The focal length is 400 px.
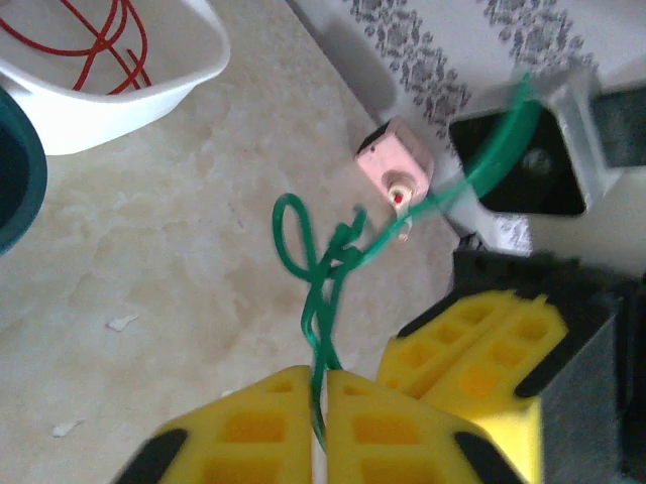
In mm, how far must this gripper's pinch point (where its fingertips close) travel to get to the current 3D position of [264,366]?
169

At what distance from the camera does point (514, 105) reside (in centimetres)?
11.7

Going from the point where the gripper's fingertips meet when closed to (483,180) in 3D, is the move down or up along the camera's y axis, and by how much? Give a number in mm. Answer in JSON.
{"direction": "up", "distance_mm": 57}

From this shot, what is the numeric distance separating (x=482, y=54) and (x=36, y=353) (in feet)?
1.865

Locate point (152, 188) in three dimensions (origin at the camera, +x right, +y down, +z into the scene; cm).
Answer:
(-10.4, -3.6, 25.2)

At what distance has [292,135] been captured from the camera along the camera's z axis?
0.388 meters

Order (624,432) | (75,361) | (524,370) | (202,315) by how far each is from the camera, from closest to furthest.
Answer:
(524,370)
(624,432)
(75,361)
(202,315)

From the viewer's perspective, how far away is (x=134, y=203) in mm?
238

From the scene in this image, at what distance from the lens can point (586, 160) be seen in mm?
114

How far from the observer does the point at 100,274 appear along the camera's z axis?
0.679 ft

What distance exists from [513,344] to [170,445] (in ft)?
0.305

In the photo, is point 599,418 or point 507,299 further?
point 507,299

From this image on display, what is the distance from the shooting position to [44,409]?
167 mm

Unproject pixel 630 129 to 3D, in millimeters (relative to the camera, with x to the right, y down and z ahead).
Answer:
(87, -32, 109)

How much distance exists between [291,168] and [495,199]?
0.245 metres

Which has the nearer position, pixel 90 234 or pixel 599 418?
pixel 599 418

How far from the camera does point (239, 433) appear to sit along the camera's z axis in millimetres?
73

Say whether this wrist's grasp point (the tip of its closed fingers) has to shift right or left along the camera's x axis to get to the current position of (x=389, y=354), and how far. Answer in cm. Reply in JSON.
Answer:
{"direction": "right", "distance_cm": 2.3}

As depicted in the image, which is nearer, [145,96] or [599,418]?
[599,418]

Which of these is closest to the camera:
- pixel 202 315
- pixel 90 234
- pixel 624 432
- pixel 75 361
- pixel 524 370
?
pixel 524 370

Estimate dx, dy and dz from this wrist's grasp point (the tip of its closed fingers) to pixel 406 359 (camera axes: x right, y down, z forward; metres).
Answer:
(0.028, 0.002, 0.032)

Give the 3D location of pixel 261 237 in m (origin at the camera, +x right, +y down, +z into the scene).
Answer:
(-0.041, -0.006, 0.301)

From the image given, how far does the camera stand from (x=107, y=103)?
0.174 m

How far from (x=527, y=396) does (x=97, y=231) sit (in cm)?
21.3

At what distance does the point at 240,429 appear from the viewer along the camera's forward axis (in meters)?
0.073

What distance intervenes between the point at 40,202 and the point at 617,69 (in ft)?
1.951

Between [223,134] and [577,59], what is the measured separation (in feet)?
1.465
